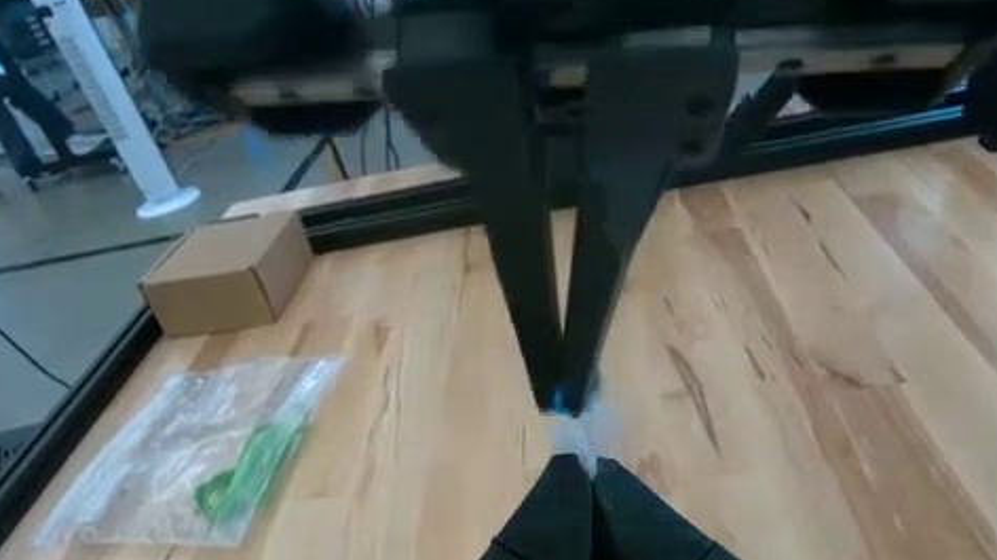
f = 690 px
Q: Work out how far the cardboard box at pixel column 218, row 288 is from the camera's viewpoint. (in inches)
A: 21.6
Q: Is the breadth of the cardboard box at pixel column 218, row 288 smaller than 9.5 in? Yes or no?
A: Yes.
